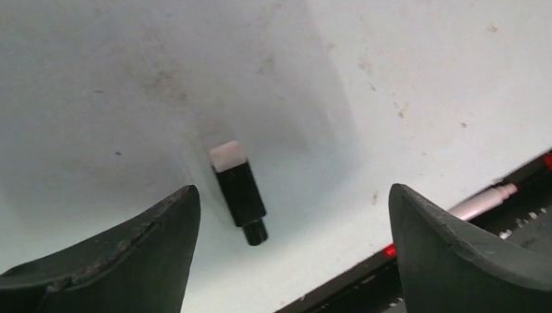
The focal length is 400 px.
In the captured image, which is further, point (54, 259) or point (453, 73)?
point (453, 73)

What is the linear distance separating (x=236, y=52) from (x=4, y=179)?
3.48 inches

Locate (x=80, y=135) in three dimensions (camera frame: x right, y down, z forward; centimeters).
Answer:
(-6.6, -0.7, 14.0)

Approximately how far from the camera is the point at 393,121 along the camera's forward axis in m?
0.170

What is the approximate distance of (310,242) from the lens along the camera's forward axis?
0.565 ft

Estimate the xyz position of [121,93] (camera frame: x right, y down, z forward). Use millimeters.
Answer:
(-53, -22, 140)

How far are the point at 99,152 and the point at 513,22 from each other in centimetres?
18.3

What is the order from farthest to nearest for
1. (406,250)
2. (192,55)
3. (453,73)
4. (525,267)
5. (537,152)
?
(537,152)
(453,73)
(192,55)
(406,250)
(525,267)

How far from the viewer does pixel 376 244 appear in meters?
0.181

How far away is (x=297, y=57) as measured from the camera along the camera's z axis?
0.153m

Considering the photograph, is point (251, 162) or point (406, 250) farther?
point (251, 162)

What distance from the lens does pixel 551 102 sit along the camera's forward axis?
0.191m

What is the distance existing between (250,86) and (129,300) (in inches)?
3.41

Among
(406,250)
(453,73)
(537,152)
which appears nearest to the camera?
(406,250)

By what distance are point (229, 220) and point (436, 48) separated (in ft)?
0.373

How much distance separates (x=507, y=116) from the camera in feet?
0.609

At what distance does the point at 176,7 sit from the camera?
139 mm

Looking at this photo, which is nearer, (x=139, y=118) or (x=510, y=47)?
(x=139, y=118)

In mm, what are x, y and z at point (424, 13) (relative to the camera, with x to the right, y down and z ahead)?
(63, -60, 163)

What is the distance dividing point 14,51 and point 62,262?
3.21 inches

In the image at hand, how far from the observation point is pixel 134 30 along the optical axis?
13.7 cm

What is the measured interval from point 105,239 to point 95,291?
2.2 cm

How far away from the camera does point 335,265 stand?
0.584 ft
